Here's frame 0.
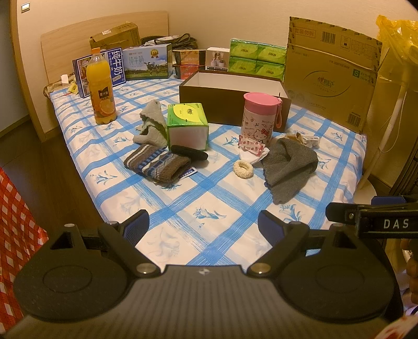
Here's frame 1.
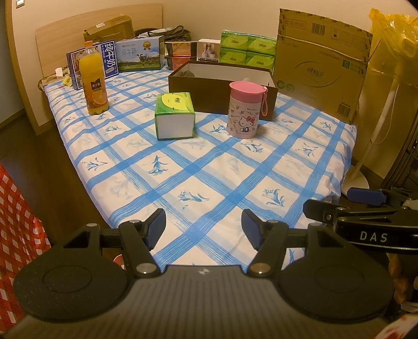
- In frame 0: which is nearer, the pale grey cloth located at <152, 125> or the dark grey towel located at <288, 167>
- the dark grey towel
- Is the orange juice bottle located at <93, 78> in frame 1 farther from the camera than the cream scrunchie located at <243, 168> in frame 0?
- yes
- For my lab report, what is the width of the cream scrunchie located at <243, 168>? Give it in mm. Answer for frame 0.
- 51 millimeters
